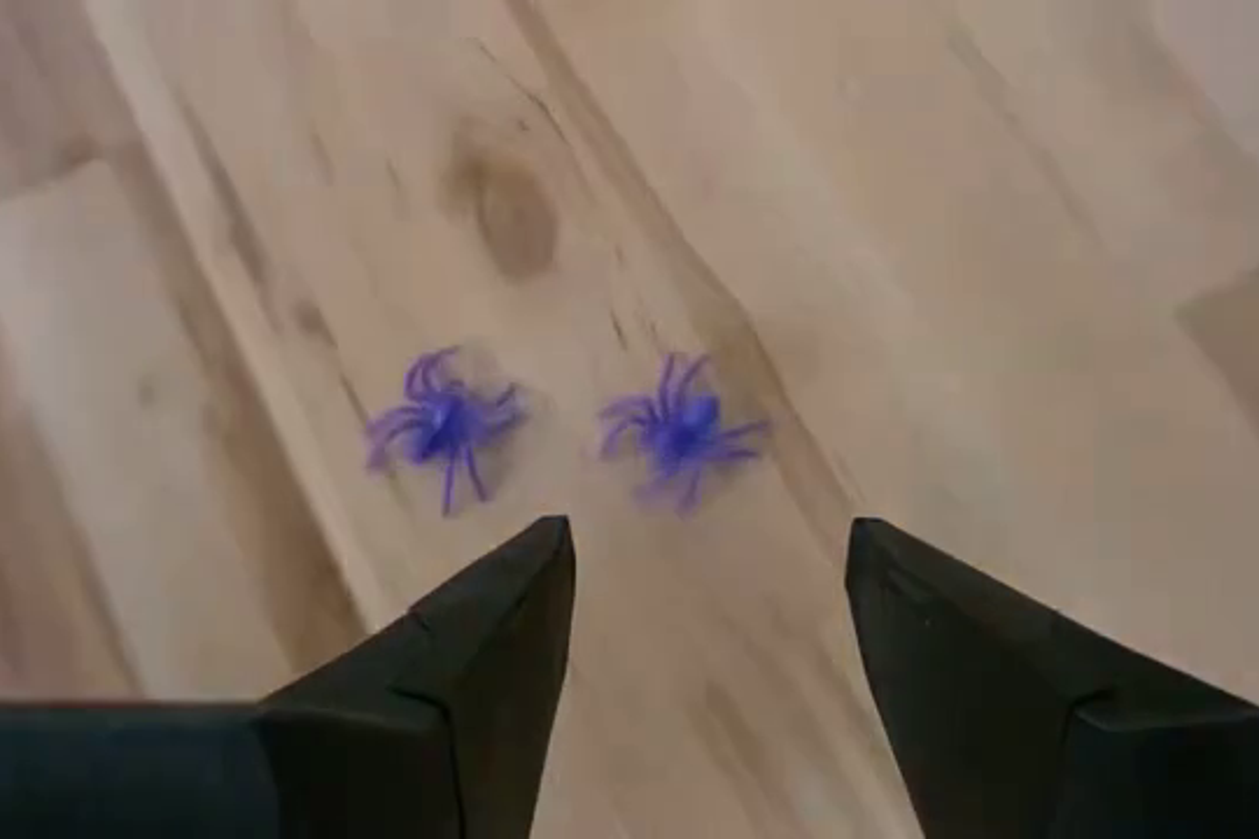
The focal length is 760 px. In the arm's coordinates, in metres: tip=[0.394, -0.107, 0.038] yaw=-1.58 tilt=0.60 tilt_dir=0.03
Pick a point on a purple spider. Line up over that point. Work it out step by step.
Purple spider: at (451, 420)
Spot straight below the gripper: (708, 575)
Offset right in the image ≈ -0.053 m
Offset up in the image ≈ 0.032 m
Image right, in the arm's axes = (cos(yaw), sin(yaw)) = (cos(-1.58), sin(-1.58)) = (-0.009, -1.000)
Image up, in the arm's axes = (-sin(yaw), cos(yaw)) = (1.000, -0.009)
Move = offset right × image right + offset up × image up = -0.053 × (-0.009, -1.000) + 0.032 × (1.000, -0.009) = (0.032, 0.053) m
Target = tip + move = (0.394, -0.107) + (0.032, 0.053) = (0.426, -0.054) m
Distance to move = √(0.032² + 0.053²) = 0.062 m
Lined up before moving (within 0.02 m)? 0.062 ≥ 0.02, so no
